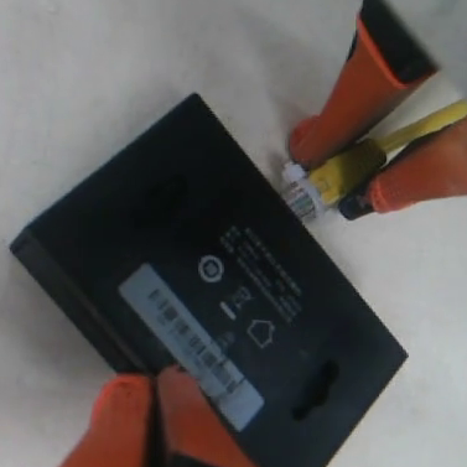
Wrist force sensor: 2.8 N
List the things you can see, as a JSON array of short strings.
["flat black box with a barcode label", "yellow cable with a plug on its end", "orange and black gripper fingers", "pale surface"]
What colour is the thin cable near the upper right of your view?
Yellow
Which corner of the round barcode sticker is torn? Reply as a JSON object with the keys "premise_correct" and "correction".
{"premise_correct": false, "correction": "The barcode sticker is a long rectangle, not round, and no torn corner is plain to see."}
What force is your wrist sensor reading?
2.8 N
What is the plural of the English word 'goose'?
Geese
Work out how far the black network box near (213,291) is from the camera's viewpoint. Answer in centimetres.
13.0 cm
